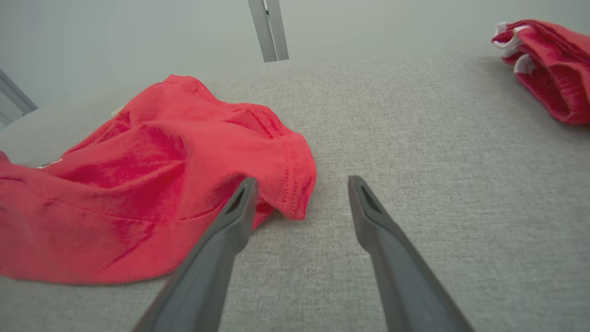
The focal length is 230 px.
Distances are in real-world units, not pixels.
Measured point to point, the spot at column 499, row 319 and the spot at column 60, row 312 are 24 centimetres apart.
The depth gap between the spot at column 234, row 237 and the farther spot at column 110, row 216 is 7 centimetres.
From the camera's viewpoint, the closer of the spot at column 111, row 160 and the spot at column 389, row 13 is the spot at column 111, row 160.
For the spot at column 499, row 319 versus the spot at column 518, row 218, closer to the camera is the spot at column 499, row 319.
